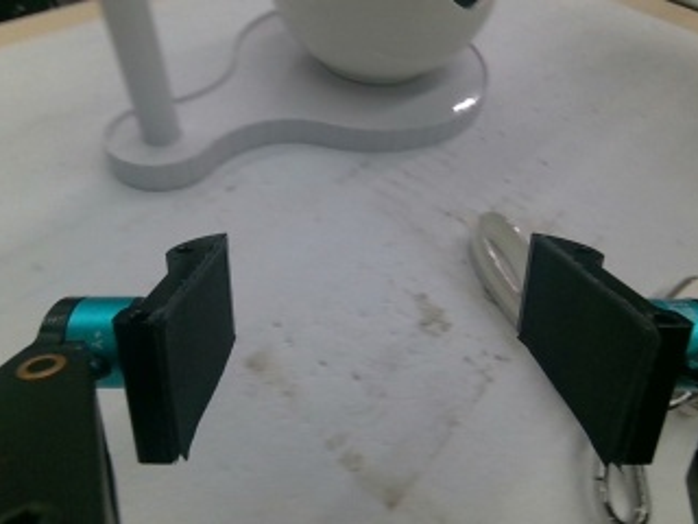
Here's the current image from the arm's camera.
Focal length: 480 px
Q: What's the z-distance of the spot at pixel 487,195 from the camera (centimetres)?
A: 26.0
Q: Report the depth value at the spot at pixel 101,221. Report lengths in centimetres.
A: 22.4
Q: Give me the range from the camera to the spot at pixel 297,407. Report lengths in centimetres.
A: 17.6
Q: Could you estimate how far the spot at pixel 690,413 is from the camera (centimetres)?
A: 18.8
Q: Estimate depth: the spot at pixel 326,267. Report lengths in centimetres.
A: 21.8
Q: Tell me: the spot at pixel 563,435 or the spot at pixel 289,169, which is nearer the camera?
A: spot at pixel 563,435
